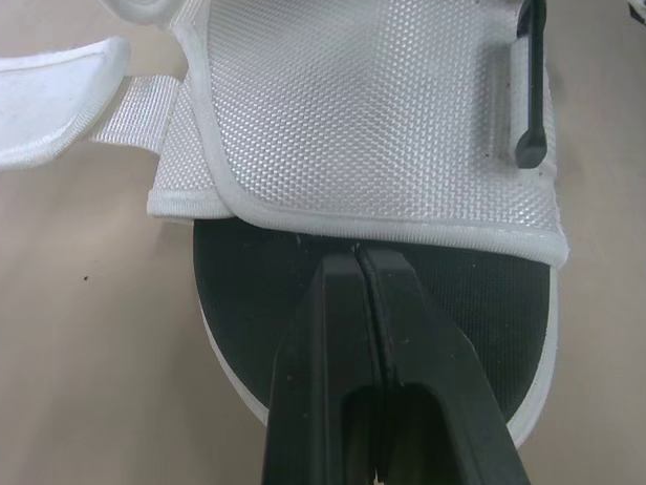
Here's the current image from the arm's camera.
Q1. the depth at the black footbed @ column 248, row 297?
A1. The depth at the black footbed @ column 248, row 297 is 0.096 m.

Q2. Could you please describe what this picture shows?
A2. A dark gripper is positioned over what looks like a white woven-fabric slipper or sandal with a black insole, lying on a plain beige surface.

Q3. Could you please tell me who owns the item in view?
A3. I'm sorry, but the photo doesn't show who owns it.

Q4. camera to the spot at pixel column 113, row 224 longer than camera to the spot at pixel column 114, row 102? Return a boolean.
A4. True

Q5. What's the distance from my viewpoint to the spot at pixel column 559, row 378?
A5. The distance between the lens and the spot at pixel column 559, row 378 is 0.092 m.

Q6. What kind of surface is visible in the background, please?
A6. A plain beige or tan surface.

